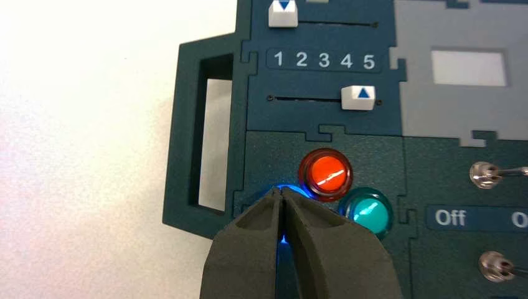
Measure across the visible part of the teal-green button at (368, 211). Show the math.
Physical span ≈ 2.2 cm
Edge pixels: (355, 204), (388, 223)
Span in pixels = sqrt((388 - 355)^2 + (223 - 204)^2) = 38 px
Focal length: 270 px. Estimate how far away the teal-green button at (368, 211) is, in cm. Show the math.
Depth = focal length * physical span / span in pixels = 270 * 2.2 / 38 = 15.6 cm
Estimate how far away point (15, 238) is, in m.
0.240
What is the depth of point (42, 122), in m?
0.258
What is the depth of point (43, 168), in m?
0.251
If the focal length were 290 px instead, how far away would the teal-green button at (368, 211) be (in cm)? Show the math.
Depth = focal length * physical span / span in pixels = 290 * 2.2 / 38 = 16.8 cm
